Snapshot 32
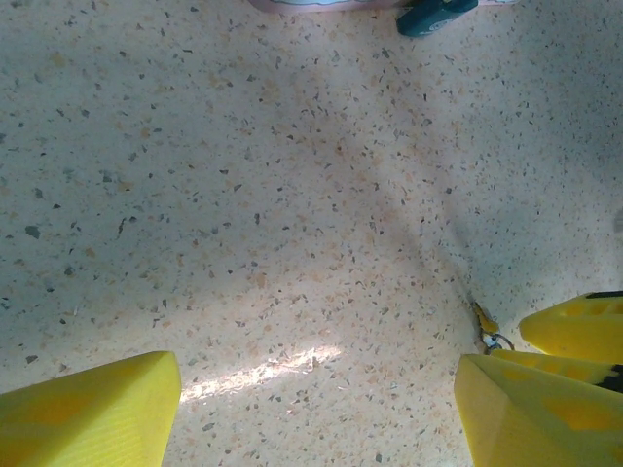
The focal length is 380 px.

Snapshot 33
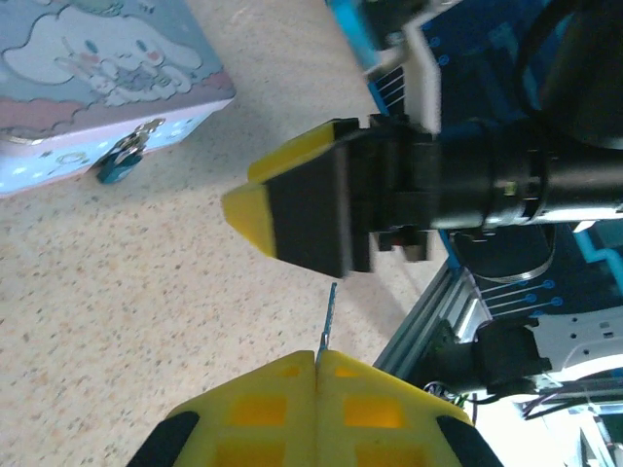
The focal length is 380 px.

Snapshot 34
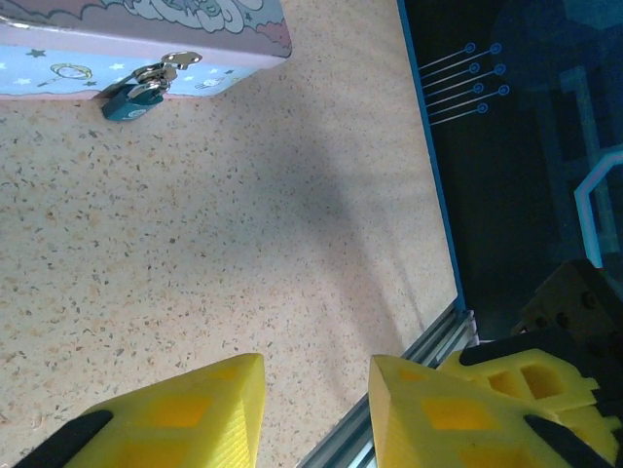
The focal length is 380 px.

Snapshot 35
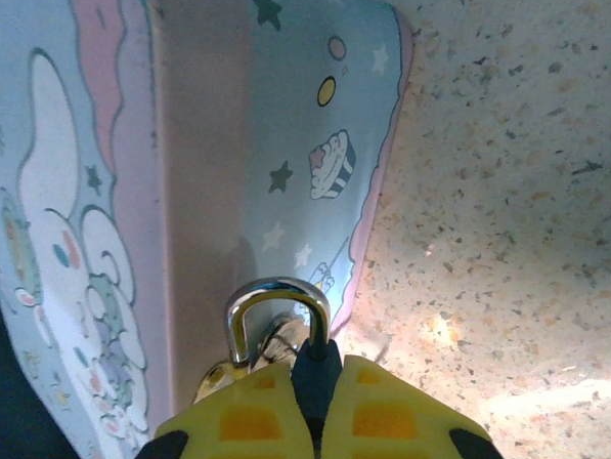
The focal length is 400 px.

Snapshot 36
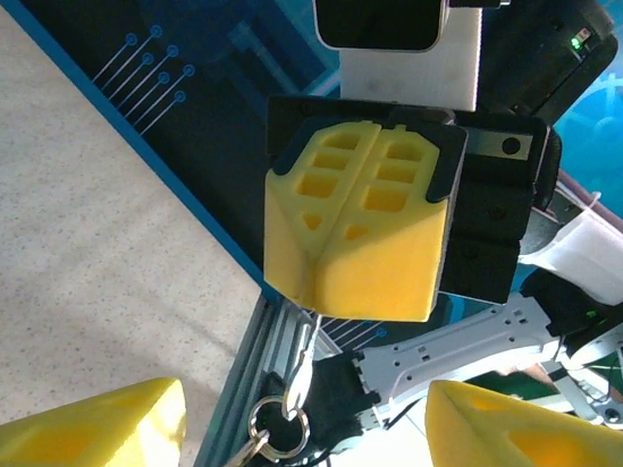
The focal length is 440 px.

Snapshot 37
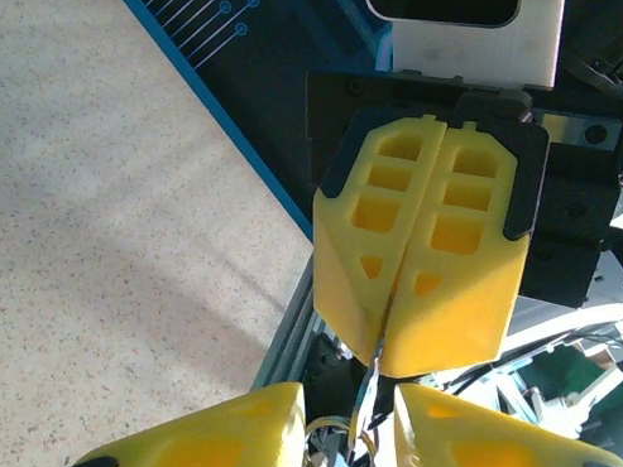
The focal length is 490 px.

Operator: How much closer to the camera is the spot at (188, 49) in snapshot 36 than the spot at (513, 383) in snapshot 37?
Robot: 58.6 centimeters
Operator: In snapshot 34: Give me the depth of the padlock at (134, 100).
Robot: Approx. 20.3 centimeters
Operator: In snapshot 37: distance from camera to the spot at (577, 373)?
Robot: Approx. 130.5 centimeters
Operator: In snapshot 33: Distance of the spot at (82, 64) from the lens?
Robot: Approx. 20.1 centimeters
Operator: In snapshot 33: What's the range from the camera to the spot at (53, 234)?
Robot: Approx. 23.1 centimeters
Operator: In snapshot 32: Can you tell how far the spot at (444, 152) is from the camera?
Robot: Approx. 19.2 centimeters
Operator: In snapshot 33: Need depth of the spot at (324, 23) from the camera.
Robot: Approx. 67.4 centimeters
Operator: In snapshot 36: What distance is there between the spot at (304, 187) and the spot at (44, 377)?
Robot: Approx. 33.4 centimeters
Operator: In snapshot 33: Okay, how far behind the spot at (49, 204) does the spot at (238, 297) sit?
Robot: Approx. 8.6 centimeters
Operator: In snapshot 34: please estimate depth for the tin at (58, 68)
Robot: Approx. 16.0 centimeters
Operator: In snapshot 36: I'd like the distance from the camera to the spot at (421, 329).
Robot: Approx. 77.4 centimeters
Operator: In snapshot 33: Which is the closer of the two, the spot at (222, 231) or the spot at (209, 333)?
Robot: The spot at (209, 333)
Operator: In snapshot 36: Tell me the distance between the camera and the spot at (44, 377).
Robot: Approx. 34.5 centimeters
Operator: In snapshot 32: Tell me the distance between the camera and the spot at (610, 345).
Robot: Approx. 17.1 centimeters
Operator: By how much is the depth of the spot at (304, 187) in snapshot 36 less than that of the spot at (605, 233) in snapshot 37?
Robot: 2.3 centimeters
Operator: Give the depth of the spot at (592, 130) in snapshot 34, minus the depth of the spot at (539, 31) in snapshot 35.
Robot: 50.7 centimeters
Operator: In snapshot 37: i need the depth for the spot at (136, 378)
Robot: Approx. 38.0 centimeters
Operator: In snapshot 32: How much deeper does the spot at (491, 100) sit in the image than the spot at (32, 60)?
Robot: Approx. 9.3 centimeters
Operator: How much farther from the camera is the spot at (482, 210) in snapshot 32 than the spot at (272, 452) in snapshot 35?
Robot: 15.0 centimeters
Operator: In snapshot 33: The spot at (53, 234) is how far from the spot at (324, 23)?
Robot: Approx. 61.0 centimeters
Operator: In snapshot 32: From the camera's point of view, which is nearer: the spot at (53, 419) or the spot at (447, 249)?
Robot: The spot at (53, 419)
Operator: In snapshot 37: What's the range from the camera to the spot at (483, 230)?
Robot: Approx. 10.5 centimeters
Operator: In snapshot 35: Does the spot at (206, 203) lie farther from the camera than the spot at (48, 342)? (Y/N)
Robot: N
